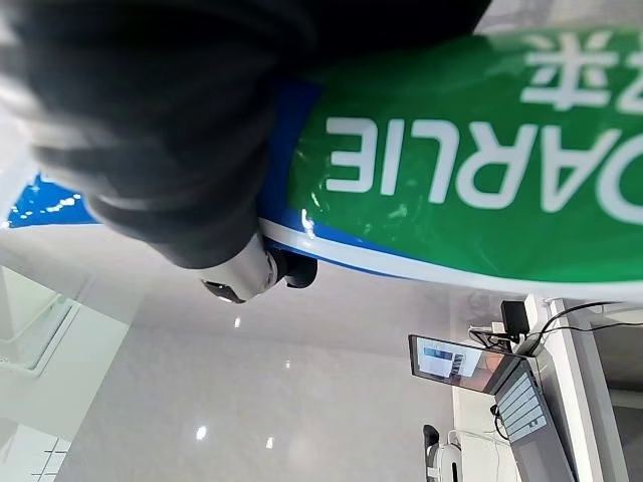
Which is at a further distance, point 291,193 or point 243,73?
point 291,193

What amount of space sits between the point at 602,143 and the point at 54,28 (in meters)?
0.11

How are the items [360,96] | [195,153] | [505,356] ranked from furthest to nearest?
1. [505,356]
2. [360,96]
3. [195,153]

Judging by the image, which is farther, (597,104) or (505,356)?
(505,356)

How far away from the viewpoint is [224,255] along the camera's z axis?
0.305ft

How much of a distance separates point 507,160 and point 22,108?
4.14 inches

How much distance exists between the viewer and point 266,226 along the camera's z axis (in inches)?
3.84

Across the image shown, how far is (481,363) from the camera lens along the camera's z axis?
83.8cm

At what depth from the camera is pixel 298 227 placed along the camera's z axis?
0.09 m

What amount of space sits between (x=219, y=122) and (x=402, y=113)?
0.06 metres

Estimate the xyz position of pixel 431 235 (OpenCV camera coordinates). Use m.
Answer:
(0.035, -0.006, 0.089)

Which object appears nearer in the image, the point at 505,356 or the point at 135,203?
the point at 135,203

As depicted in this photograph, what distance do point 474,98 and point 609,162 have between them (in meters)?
0.04

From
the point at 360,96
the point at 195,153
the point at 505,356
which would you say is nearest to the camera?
the point at 195,153

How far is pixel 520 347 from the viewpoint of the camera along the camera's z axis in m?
0.77

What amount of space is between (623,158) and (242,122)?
0.08 m

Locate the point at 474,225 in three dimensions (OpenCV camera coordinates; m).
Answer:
(0.045, -0.008, 0.084)

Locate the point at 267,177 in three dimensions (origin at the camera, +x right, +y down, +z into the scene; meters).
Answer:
(-0.011, -0.022, 0.088)

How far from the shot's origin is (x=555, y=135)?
0.259 feet

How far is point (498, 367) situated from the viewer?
82.4 cm

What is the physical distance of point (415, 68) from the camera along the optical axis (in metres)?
0.08

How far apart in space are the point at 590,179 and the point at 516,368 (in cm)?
90.7

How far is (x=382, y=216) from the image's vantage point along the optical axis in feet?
0.31
